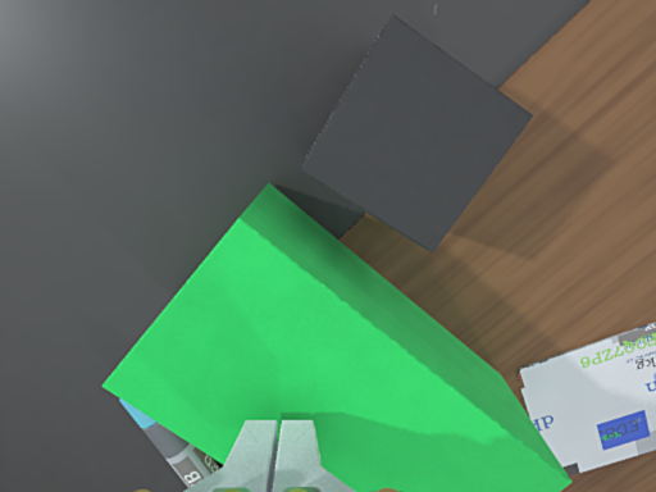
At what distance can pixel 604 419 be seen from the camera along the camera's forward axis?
15.6 centimetres

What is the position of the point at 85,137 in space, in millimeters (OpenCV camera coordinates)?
(-73, -33, 127)

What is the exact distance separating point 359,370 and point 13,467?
0.518 feet

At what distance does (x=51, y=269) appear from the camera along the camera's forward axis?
0.140 m

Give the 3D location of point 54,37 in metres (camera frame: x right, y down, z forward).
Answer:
(-0.077, -0.059, 0.119)

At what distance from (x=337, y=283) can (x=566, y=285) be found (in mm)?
89

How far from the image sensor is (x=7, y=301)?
14.3cm

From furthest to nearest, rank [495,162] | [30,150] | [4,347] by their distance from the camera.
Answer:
[4,347] → [30,150] → [495,162]

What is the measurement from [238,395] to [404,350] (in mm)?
40

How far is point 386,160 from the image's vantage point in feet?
0.302

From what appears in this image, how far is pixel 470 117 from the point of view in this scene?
8.9 centimetres

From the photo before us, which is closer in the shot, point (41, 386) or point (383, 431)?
point (383, 431)

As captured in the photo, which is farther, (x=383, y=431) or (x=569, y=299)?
(x=569, y=299)

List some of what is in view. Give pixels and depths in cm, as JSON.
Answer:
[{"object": "block", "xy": [329, 367], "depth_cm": 9.6}, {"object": "cube", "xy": [414, 136], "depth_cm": 9.0}, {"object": "card", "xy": [596, 400], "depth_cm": 15.3}]

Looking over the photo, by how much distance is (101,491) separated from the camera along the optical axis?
0.168m

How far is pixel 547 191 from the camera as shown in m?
0.131

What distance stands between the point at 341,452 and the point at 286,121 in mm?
92

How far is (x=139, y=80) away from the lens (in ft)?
0.402
